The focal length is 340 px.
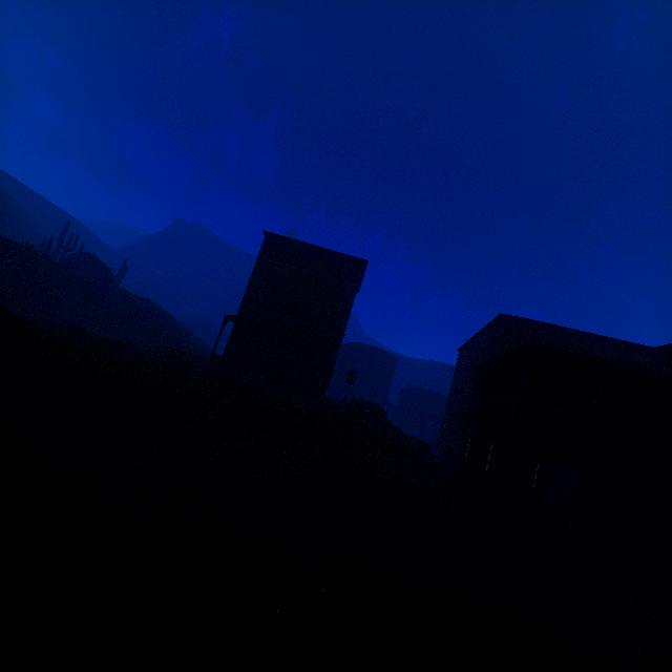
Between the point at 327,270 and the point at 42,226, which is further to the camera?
the point at 42,226

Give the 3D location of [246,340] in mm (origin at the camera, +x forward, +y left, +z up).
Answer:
(25047, 6692, -352)

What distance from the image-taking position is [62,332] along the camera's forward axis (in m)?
17.5

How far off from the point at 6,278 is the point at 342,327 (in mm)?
25325

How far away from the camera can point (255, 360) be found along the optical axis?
24.8 metres

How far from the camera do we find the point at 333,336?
25203mm

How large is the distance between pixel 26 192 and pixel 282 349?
8968cm

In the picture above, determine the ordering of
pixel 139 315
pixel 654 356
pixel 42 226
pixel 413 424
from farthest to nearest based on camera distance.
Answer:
pixel 42 226 > pixel 413 424 > pixel 139 315 > pixel 654 356

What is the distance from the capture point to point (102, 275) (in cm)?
4053

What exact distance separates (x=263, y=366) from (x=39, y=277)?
66.2ft

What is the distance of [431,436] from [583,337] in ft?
115

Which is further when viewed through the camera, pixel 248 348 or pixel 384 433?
pixel 248 348

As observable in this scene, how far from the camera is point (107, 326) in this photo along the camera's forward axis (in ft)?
104

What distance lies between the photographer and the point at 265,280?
84.6ft

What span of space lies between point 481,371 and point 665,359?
36.6ft

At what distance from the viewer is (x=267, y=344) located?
25016mm

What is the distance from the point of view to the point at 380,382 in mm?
53000

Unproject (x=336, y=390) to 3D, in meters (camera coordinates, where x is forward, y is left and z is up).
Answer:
(51.94, -0.08, -8.36)

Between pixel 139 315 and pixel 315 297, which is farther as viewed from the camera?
pixel 139 315

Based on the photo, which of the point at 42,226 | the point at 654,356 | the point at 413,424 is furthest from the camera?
the point at 42,226

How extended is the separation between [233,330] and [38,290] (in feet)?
53.6

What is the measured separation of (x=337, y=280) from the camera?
84.8 ft

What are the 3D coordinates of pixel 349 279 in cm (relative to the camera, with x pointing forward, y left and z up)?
(2591, -101, 433)
